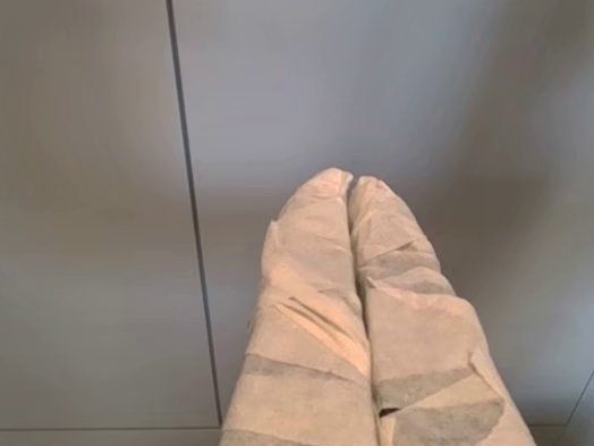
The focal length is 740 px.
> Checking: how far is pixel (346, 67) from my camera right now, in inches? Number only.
23.3
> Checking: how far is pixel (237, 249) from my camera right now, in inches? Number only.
28.9
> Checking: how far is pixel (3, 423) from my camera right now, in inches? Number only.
37.0
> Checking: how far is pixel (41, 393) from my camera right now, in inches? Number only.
35.1
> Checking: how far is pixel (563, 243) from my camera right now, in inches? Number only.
29.6
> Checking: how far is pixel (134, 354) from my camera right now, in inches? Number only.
33.5
